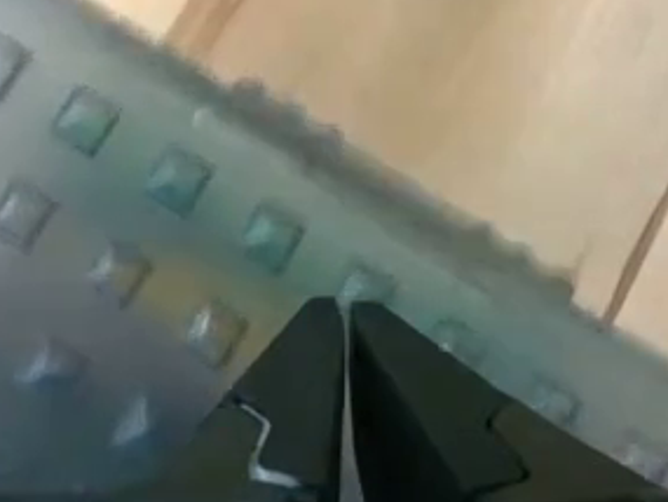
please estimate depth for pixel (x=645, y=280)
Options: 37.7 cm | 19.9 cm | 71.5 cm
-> 19.9 cm
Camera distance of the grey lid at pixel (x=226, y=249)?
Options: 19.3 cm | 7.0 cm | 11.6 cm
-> 11.6 cm
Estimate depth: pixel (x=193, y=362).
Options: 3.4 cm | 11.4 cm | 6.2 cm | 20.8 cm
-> 11.4 cm
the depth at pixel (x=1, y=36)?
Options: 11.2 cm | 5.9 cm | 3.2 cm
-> 11.2 cm
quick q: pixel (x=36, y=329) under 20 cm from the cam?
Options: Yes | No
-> Yes
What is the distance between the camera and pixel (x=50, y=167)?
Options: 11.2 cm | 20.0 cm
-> 11.2 cm
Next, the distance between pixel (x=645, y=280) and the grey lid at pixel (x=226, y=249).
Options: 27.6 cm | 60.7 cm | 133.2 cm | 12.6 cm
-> 12.6 cm
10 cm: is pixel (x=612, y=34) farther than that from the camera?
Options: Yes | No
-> Yes
